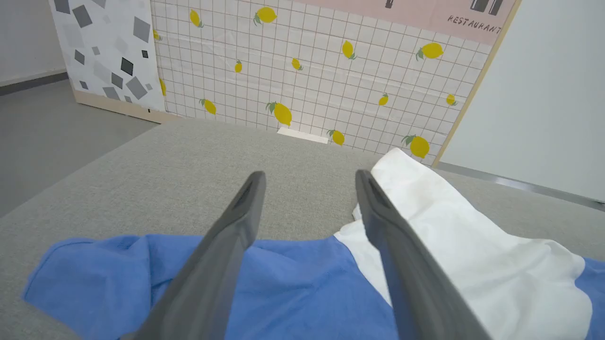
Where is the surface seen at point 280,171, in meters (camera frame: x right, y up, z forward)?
(-0.033, -0.015, 0.368)

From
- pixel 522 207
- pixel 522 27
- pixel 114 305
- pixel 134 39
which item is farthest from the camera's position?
pixel 134 39

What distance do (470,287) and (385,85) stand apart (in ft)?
2.534

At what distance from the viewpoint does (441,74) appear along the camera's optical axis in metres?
0.812

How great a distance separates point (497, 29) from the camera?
71.7 cm

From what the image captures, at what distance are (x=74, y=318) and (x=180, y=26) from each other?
102.5 centimetres

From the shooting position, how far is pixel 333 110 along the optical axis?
95.4 centimetres

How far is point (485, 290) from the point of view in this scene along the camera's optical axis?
0.234 meters

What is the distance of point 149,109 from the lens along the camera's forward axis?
3.691ft

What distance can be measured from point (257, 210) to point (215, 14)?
0.992 meters

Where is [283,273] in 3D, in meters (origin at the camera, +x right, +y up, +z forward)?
(-0.017, -0.105, 0.215)

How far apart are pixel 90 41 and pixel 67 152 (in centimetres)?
51.4

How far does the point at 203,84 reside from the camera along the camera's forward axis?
100.3cm

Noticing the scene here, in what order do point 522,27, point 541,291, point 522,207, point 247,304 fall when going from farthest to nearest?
point 522,27, point 522,207, point 541,291, point 247,304

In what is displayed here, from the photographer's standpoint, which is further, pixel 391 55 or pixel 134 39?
pixel 134 39

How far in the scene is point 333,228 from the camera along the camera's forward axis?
28.3 centimetres

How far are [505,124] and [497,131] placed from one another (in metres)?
0.039

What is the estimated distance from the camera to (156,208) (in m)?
0.275

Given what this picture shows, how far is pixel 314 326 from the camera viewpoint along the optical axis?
0.190 m

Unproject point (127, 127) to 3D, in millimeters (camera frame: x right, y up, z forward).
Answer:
(-840, 166, 1095)

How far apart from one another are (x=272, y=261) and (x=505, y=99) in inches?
47.42

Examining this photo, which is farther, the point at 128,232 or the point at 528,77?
the point at 528,77

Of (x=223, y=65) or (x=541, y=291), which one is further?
(x=223, y=65)
